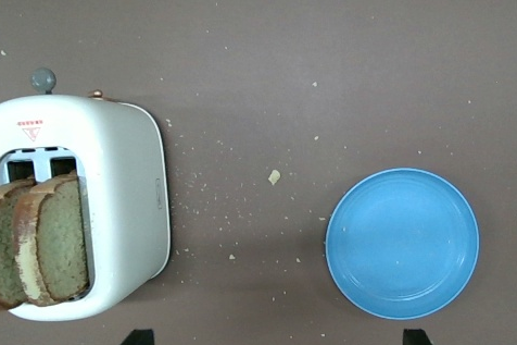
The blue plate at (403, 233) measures 196 millimeters across.
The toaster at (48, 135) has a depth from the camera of 393 millimeters.
